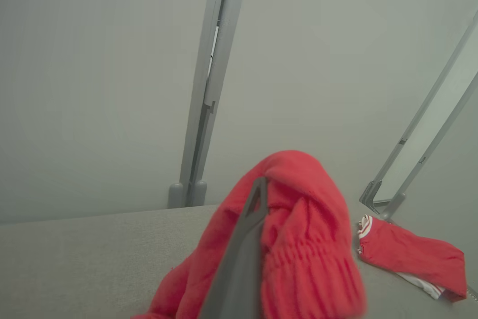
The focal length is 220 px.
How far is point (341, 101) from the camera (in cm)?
79.6
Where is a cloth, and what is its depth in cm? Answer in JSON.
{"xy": [425, 259], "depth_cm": 42.0}
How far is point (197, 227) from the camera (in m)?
0.36
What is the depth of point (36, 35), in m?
0.36
